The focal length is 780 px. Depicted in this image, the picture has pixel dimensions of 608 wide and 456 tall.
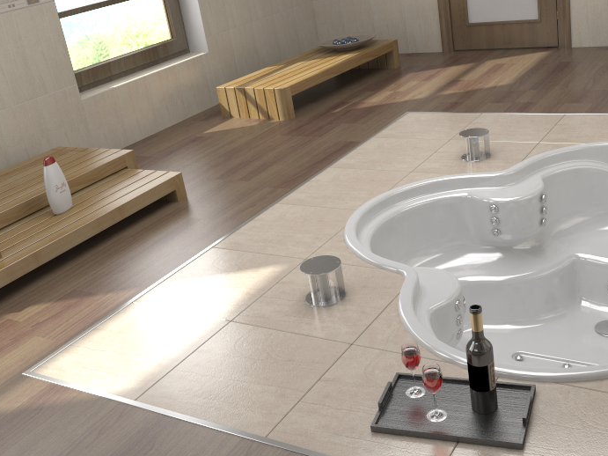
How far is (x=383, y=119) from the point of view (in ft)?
16.0

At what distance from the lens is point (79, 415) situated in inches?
95.0

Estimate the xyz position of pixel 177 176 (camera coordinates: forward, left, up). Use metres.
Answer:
(4.04, 0.65, 0.27)

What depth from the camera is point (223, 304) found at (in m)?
2.93

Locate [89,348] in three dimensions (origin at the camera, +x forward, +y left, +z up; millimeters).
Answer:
(2793, 755, -422)

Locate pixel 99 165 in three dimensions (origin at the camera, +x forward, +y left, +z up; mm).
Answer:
(4124, 1069, 326)

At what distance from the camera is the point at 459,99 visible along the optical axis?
16.4 feet

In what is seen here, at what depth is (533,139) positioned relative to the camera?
406 cm

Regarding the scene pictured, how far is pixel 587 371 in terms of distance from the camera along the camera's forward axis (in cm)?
215

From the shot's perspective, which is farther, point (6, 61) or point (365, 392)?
point (6, 61)

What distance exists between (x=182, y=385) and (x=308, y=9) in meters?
5.06

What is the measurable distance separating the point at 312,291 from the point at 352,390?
0.55m

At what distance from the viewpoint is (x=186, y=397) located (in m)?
2.41

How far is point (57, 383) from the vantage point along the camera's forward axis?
260 centimetres

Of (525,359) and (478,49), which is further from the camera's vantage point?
(478,49)

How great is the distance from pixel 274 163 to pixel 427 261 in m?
1.13

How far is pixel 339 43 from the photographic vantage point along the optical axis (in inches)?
238

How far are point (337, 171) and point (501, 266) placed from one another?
3.27 feet

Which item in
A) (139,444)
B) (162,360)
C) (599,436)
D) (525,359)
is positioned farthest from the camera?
(525,359)

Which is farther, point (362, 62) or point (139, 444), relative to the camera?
point (362, 62)

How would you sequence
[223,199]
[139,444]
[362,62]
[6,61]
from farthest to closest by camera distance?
[362,62] > [6,61] > [223,199] > [139,444]

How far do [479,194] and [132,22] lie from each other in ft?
9.86

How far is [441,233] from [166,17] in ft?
9.94
